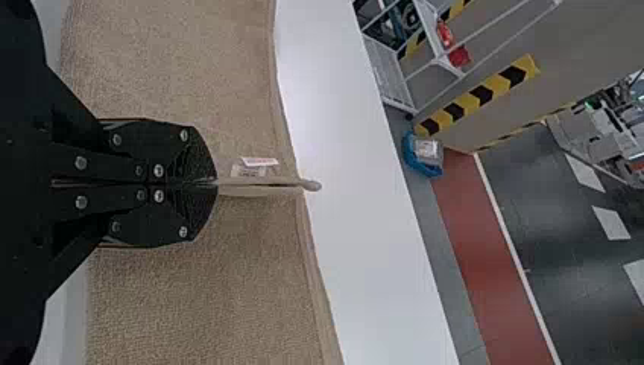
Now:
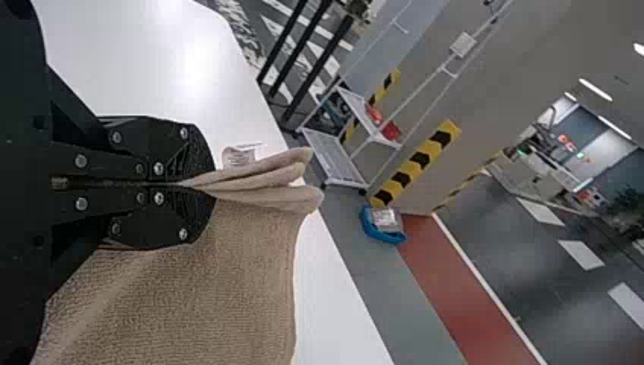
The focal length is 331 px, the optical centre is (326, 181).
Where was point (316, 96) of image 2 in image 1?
[383, 1]
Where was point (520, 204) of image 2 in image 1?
[566, 161]
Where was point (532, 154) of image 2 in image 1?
[600, 110]
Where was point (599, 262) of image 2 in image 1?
[626, 235]
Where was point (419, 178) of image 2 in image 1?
[474, 115]
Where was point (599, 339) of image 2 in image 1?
[597, 305]
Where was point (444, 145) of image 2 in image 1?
[513, 83]
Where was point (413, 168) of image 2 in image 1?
[471, 102]
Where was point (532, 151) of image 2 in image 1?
[601, 106]
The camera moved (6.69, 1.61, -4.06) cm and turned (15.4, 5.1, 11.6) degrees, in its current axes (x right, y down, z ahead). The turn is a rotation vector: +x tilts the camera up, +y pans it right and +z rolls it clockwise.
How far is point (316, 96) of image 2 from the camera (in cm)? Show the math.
Match in image 1: (383, 1)
Lens distortion: small
Corrected for the turn = (383, 1) rotated by (-15.4, -5.1, -11.6) degrees = (324, 100)
Parallax in x = 324 - 316 = 8 px, too small to triangulate
Estimated depth ≈ 302.8 cm
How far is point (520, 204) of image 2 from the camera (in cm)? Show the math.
Match in image 1: (566, 161)
Lens distortion: small
Corrected for the turn = (566, 161) rotated by (-15.4, -5.1, -11.6) degrees = (524, 206)
Parallax in x = 524 - 520 = 4 px, too small to triangulate
Estimated depth ≈ 568.0 cm
